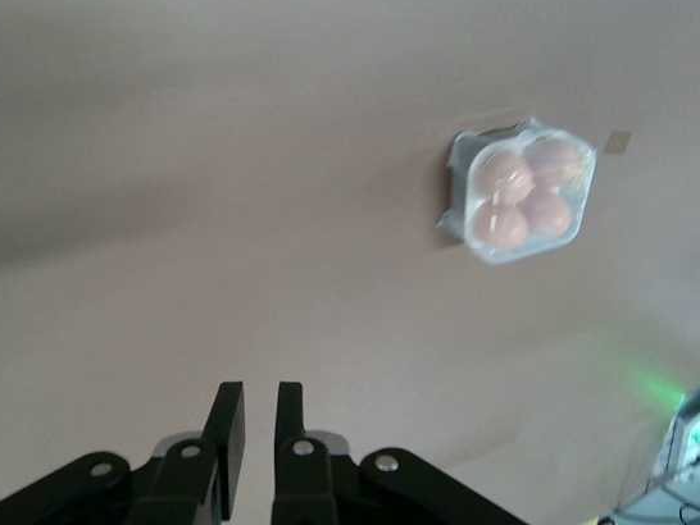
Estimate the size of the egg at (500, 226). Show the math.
Actual size ~ 4.5 cm
Opposite edges: (473, 220), (526, 233)
Size in pixels = sqrt((526 - 473)**2 + (233 - 220)**2) = 55 px
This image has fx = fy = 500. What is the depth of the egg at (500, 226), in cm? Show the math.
Depth = focal length * actual size / size in pixels = 500 * 4.5 / 55 = 40.9 cm
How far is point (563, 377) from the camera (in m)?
0.632
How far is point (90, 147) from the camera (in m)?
0.322
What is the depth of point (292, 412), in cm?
14.0
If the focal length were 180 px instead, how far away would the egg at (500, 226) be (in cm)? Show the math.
Depth = focal length * actual size / size in pixels = 180 * 4.5 / 55 = 14.7 cm
